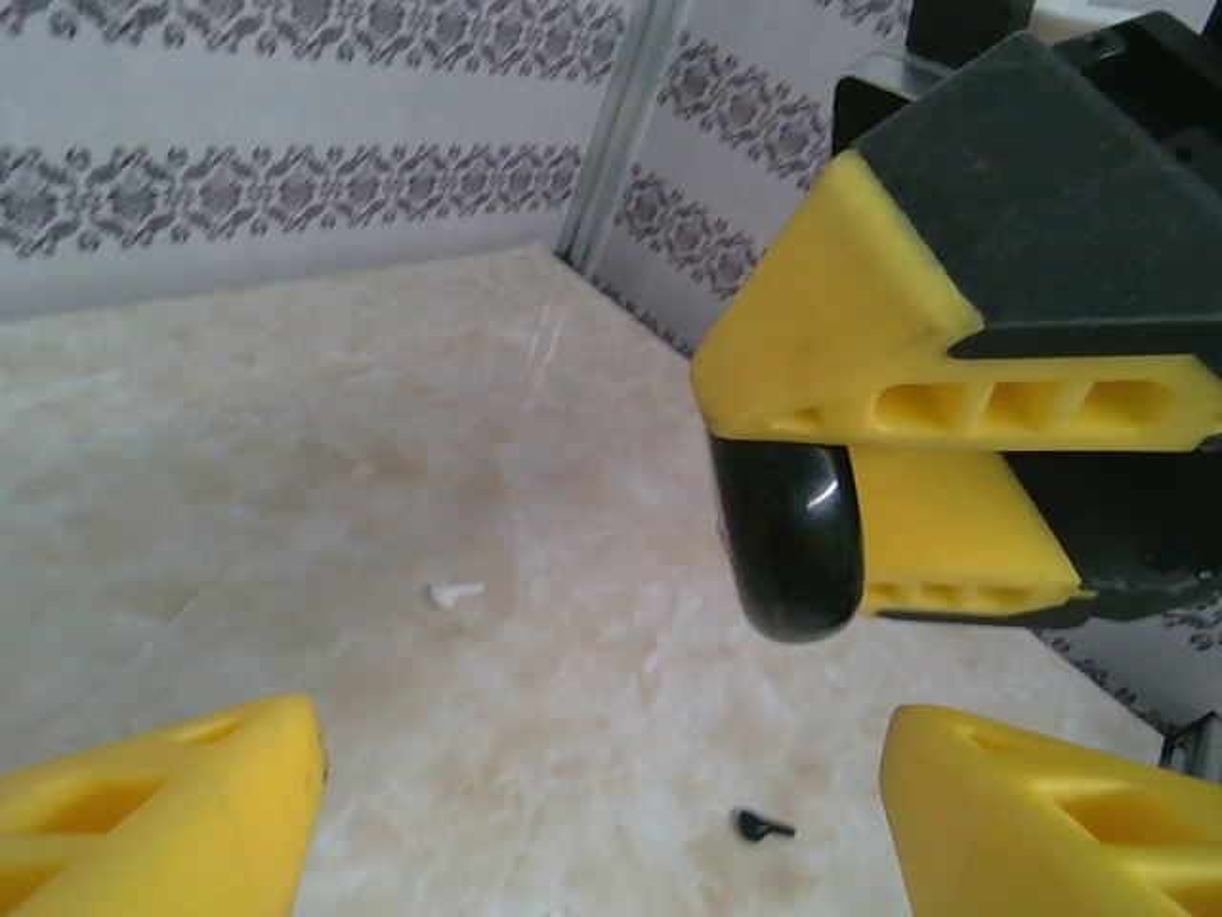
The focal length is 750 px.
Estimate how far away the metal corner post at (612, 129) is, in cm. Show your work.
Actual span ≈ 4.9 cm
Edges: (596, 124), (641, 139)
Span in pixels = √((641 - 596)² + (139 - 124)²) = 47 px
Distance from the camera = focal length · actual span / span in pixels = 750 · 4.9 / 47 = 78.2 cm
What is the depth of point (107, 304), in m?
0.532
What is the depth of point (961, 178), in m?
0.096
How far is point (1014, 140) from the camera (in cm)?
9.7
